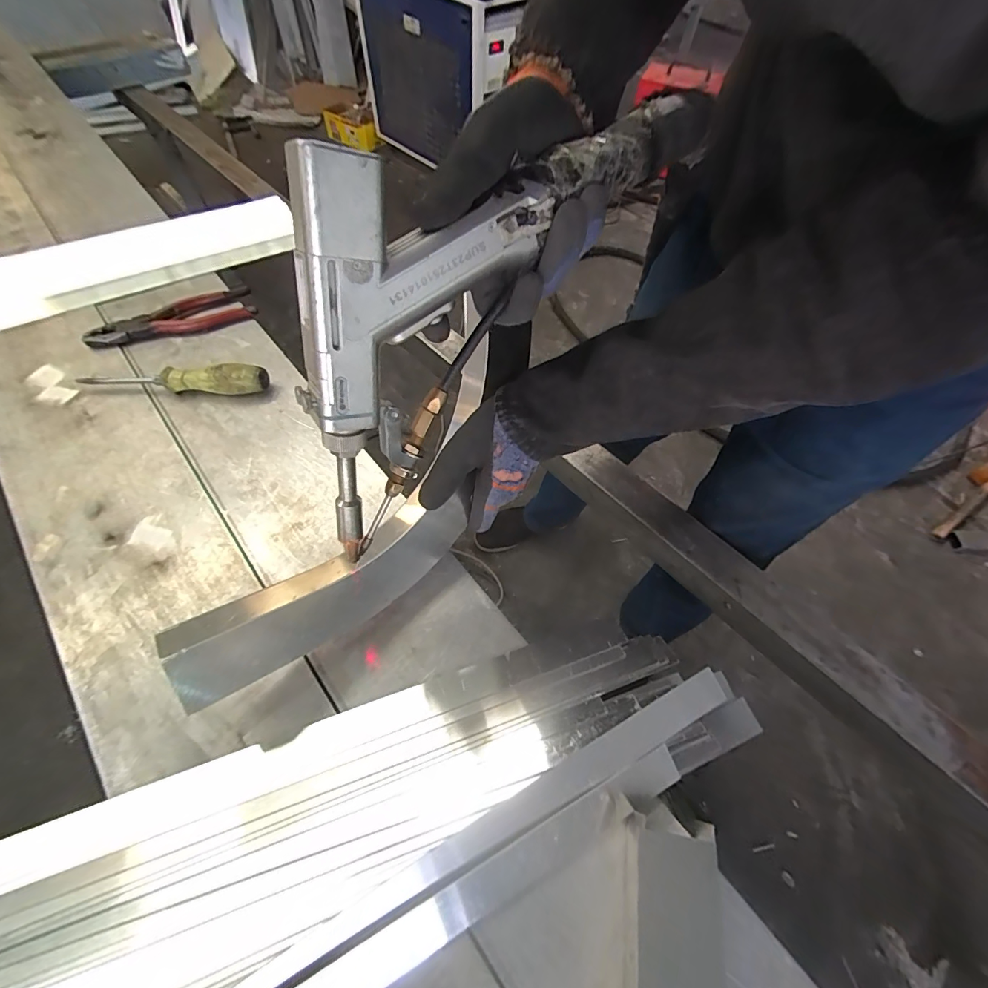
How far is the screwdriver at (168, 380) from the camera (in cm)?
48.6
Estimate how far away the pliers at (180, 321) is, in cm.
54.9
